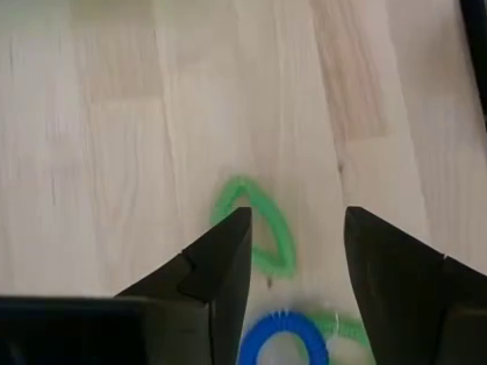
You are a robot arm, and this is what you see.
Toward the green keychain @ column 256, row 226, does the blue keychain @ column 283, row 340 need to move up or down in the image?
up
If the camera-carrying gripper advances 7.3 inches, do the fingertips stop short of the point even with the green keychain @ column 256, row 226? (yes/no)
no
